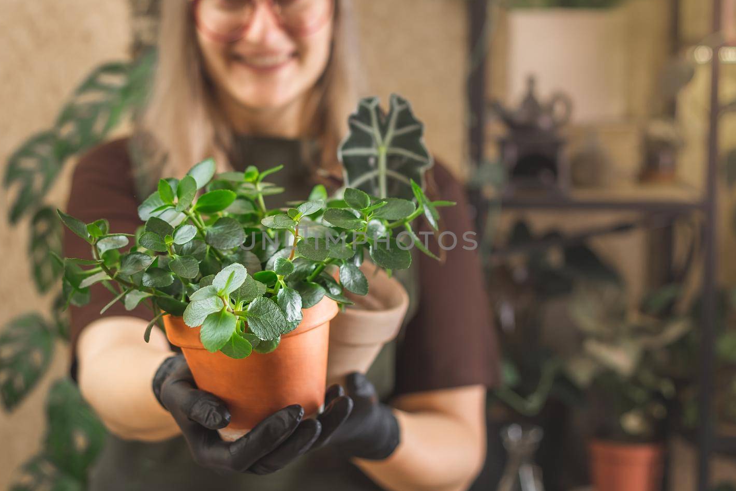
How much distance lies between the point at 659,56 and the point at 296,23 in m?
1.14

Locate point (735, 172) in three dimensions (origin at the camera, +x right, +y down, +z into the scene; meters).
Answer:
(0.83, -0.17, 1.59)

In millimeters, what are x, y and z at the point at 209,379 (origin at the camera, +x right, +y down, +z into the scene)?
(-112, 94, 489)

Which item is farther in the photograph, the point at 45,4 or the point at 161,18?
the point at 45,4

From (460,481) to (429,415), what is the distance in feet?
0.36

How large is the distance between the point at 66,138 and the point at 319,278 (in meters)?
1.07

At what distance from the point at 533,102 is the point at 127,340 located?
0.91 meters

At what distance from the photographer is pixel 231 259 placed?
45 centimetres

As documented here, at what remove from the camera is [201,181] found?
18.0 inches

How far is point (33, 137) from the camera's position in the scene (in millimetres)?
1382

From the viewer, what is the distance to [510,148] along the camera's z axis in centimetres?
141

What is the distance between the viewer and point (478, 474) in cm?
166

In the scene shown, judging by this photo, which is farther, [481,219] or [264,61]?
[481,219]

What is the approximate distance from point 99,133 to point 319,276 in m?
1.04

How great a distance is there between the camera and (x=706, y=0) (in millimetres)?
1539

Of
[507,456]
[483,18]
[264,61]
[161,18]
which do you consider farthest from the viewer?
[507,456]

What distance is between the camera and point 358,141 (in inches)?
23.3

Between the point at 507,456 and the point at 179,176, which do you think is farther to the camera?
the point at 507,456

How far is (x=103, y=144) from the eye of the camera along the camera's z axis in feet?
3.34

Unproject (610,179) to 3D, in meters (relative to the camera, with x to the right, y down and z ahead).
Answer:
(0.51, -0.14, 1.47)

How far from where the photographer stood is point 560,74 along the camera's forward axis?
1.46 metres

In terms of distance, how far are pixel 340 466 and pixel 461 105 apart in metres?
0.99

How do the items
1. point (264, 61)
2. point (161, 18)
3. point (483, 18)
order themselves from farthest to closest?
point (483, 18) > point (161, 18) > point (264, 61)
